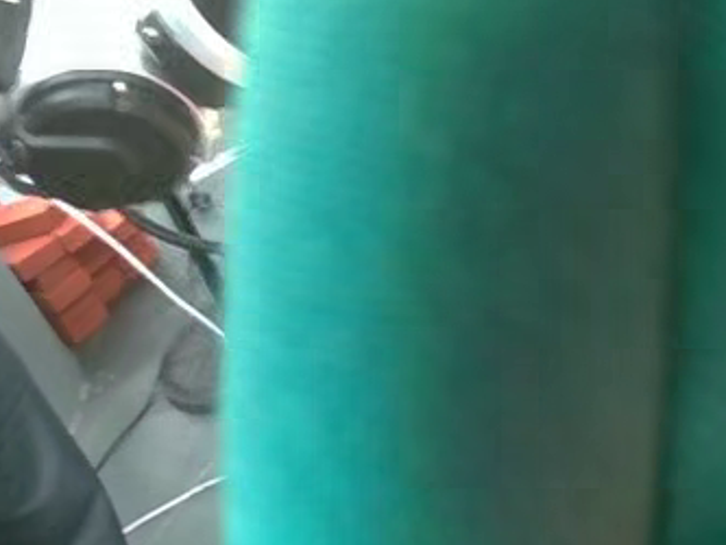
1. How far does the camera sit from the spot at column 400, row 369?
a) 5.3 cm
b) 2.5 cm
c) 24.0 cm
d) 11.3 cm
a)
2. Tell me the distance from the camera to the spot at column 68, row 97.
a) 18.8 cm
b) 51.9 cm
c) 31.2 cm
d) 86.4 cm
c)
3. i need the depth for the spot at column 382, row 458
a) 9.1 cm
b) 5.3 cm
c) 27.0 cm
d) 15.7 cm
b)
4. The spot at column 522, row 253 and the spot at column 400, row 369: distance?
1.0 cm.
5. I'd like to know the distance between the spot at column 68, row 97 and the spot at column 509, row 140.
a) 28.8 cm
b) 68.8 cm
c) 44.5 cm
a)
6. Estimate depth: the spot at column 509, row 140.
a) 5.3 cm
b) 8.9 cm
a)
